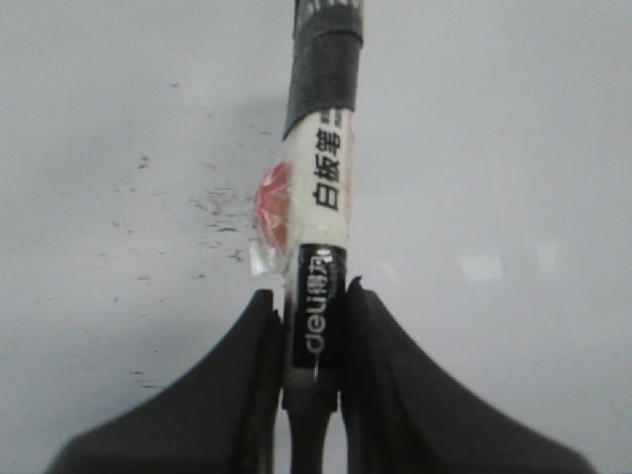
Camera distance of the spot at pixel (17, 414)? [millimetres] The distance from the camera to the spot at pixel (17, 414) comes out to 299 millimetres.
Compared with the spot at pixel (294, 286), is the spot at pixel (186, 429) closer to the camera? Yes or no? yes
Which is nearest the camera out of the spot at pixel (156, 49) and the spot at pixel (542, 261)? Depth-wise, of the spot at pixel (156, 49) and the spot at pixel (542, 261), the nearer is the spot at pixel (156, 49).
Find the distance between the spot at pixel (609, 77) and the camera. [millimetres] The depth of the spot at pixel (609, 77) is 220 millimetres.
